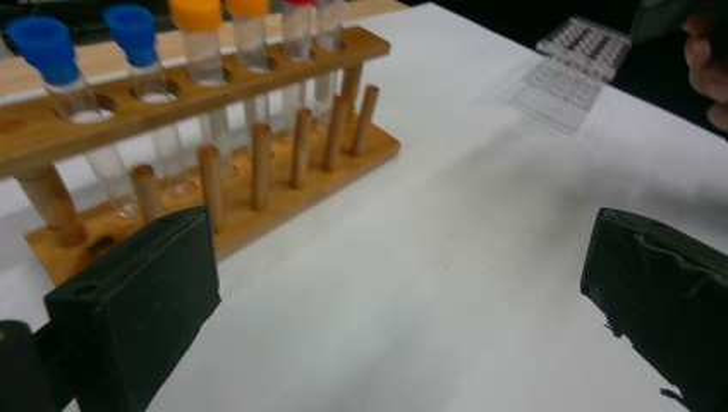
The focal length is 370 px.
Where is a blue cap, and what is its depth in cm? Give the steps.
Pixel: (127, 18)
Endpoints: (117, 41), (153, 24)
Apparent size = √((153 − 117)² + (41 − 24)²) = 40 px
True size ≈ 1.5 cm
Depth = focal length × true size / apparent size = 370 × 1.5 / 40 = 13.9 cm
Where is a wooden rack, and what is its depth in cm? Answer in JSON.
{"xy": [294, 169], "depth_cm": 23.8}
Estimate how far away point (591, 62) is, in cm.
37.6
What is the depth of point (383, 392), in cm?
18.5
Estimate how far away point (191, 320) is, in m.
0.075
